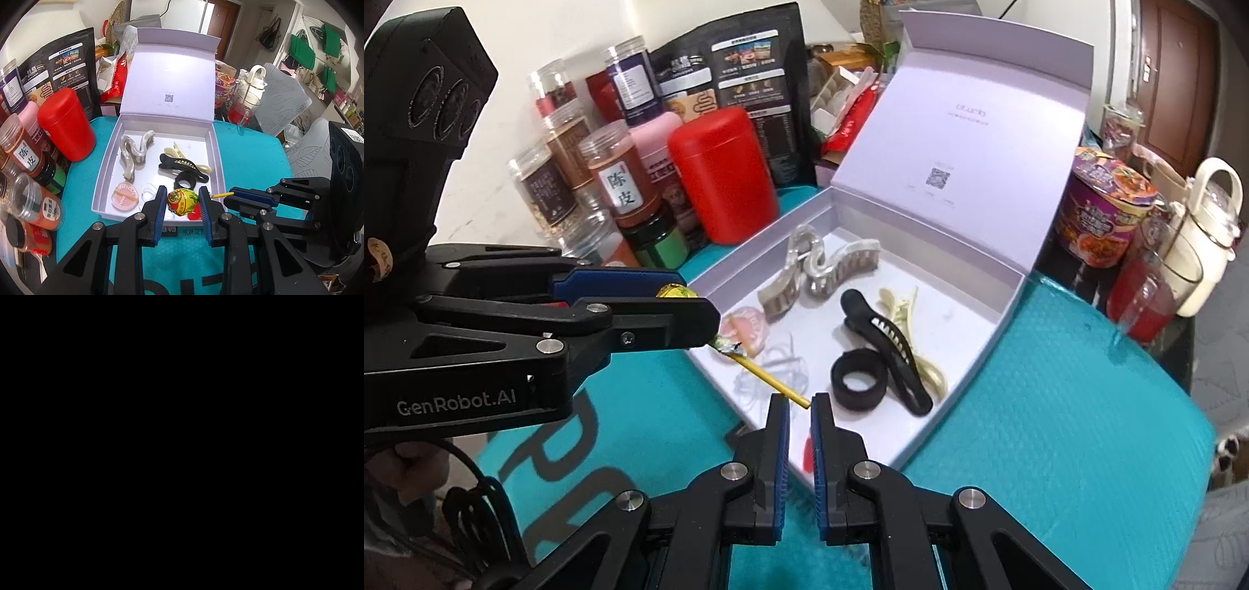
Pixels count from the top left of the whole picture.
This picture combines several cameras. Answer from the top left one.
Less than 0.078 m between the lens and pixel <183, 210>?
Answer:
no
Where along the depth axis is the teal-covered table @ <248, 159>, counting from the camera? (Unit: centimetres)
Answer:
Around 35.4 cm.
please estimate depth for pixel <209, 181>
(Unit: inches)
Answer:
11.8 in or so.
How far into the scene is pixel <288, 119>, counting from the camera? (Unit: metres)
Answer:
0.525 m.
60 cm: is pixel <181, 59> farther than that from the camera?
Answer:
no
